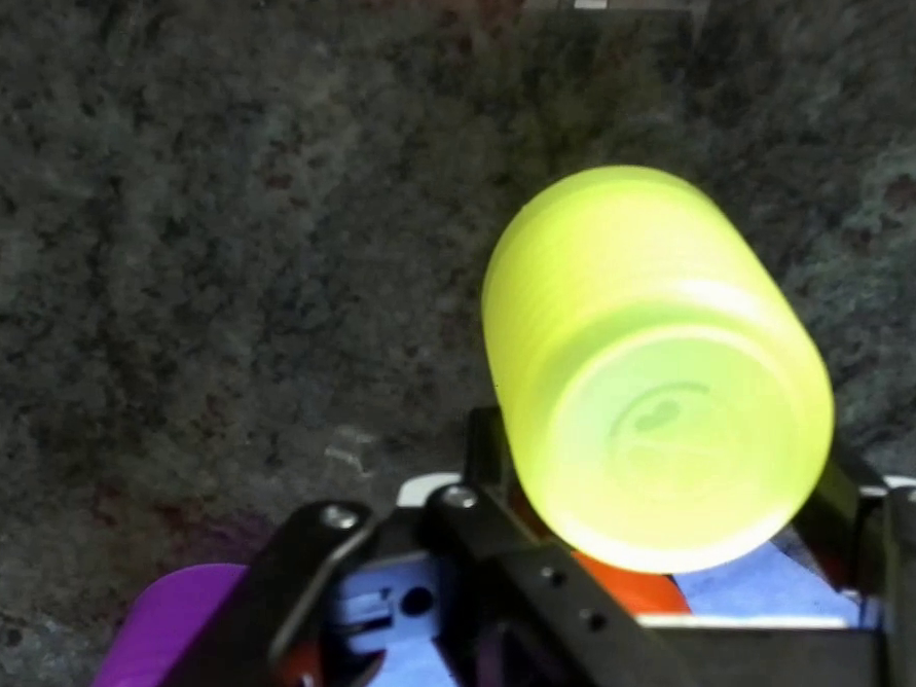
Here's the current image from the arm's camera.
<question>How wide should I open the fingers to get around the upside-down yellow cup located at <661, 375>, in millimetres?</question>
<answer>55</answer>
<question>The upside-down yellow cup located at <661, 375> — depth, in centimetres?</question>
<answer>12.5</answer>
